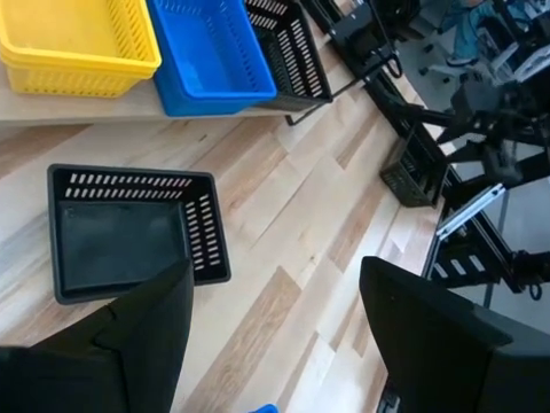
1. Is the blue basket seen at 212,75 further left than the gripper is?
yes
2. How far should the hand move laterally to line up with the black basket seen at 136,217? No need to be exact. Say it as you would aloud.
left one hundred twenty-one millimetres
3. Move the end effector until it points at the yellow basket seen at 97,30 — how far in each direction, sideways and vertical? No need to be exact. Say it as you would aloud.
left one hundred forty-five millimetres and up ninety-five millimetres
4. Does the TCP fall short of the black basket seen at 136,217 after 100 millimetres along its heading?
yes
